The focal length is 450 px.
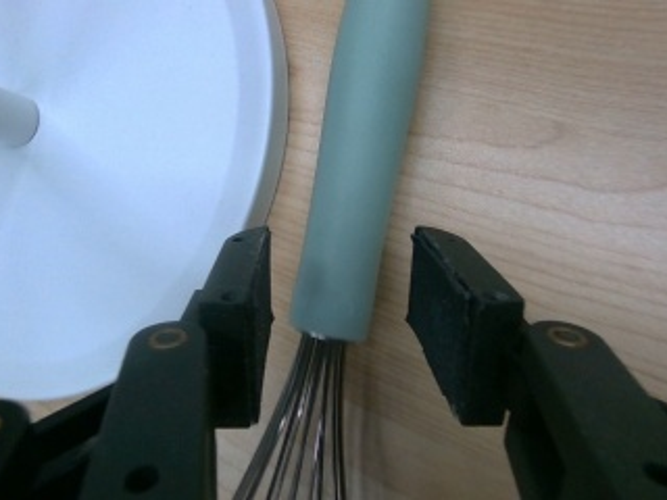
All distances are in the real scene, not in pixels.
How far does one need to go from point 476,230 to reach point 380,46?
0.057 metres

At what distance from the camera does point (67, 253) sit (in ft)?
0.526

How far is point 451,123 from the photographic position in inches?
5.32

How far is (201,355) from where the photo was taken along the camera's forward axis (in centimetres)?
6.5

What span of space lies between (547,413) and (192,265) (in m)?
0.113

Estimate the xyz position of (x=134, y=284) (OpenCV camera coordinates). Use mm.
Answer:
(-68, 12, 152)

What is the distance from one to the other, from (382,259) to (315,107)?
5.4cm

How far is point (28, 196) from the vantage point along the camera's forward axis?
16.7 centimetres

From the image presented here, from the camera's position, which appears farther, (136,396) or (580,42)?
(580,42)

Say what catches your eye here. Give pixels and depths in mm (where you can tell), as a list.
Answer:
- wire whisk (361, 165)
- wooden table (582, 157): 126 mm

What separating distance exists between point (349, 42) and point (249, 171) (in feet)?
0.156

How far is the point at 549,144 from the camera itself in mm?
128

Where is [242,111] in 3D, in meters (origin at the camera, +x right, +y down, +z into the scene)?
(-0.029, -0.044, 0.141)

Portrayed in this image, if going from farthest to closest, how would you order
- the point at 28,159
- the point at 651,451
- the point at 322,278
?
the point at 28,159, the point at 322,278, the point at 651,451

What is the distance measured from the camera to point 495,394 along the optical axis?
79 millimetres

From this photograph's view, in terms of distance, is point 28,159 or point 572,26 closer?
point 572,26

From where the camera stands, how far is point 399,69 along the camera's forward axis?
121mm

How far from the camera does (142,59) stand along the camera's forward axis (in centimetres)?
15.3
